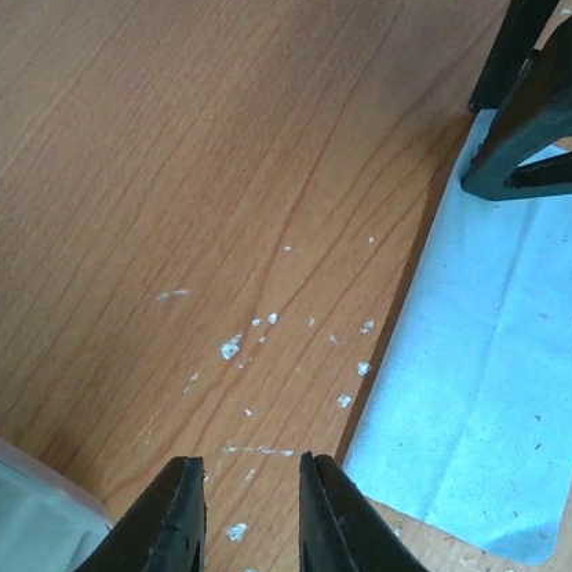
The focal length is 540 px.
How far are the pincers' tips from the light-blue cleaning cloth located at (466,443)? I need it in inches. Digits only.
4.2

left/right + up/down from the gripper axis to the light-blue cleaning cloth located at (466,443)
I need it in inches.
right: 2.7; down: 1.8

